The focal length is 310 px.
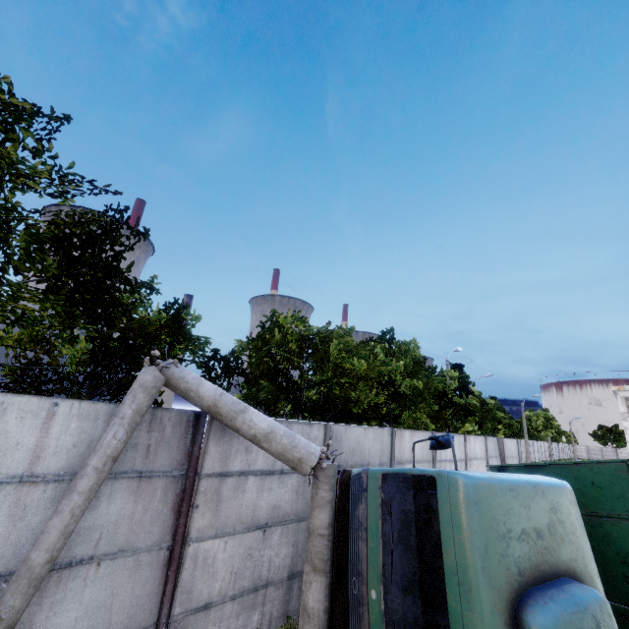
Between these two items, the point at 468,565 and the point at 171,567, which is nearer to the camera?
the point at 468,565

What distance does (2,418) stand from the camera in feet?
11.9

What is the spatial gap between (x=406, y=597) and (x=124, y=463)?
4082mm

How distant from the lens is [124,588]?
4.17 m

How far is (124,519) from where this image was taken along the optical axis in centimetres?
429

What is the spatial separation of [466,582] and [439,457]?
853 cm

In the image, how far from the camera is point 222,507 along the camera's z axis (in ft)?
16.8

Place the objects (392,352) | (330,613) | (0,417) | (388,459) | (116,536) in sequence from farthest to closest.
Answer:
(392,352) > (388,459) > (330,613) > (116,536) > (0,417)

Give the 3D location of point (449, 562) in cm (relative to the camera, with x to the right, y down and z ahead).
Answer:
(147, 271, 343)

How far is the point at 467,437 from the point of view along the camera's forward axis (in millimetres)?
13164

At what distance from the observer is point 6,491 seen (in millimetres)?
3551

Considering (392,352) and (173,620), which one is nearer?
(173,620)

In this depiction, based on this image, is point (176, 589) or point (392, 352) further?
point (392, 352)

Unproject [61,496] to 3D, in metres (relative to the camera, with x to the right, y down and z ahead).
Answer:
(-3.12, 2.25, 3.87)

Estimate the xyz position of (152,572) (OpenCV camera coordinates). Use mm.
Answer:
(-2275, 3631, 4426)

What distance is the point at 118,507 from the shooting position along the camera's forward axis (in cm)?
426

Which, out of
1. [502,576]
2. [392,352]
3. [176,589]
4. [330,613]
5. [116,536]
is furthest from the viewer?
[392,352]

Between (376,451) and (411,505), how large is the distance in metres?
3.98

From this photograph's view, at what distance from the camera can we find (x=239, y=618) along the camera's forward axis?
5.15 m

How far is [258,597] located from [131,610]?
215 cm

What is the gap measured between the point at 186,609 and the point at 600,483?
20.0 feet

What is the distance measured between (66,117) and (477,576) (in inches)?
476

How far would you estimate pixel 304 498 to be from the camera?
6.36m
